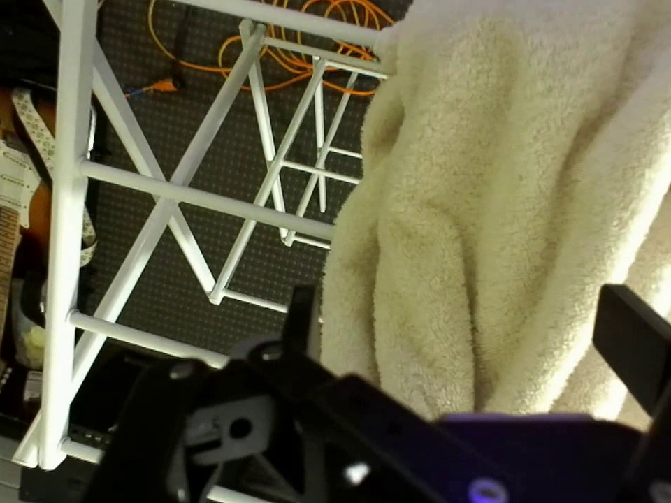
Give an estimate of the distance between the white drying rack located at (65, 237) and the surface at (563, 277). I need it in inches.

11.8

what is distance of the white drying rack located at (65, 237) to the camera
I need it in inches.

13.4

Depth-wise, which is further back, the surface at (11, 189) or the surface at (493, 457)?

surface at (11, 189)

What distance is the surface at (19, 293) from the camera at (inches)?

59.3

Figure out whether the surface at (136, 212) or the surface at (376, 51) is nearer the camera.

surface at (376, 51)

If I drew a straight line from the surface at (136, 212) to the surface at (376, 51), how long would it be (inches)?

51.8

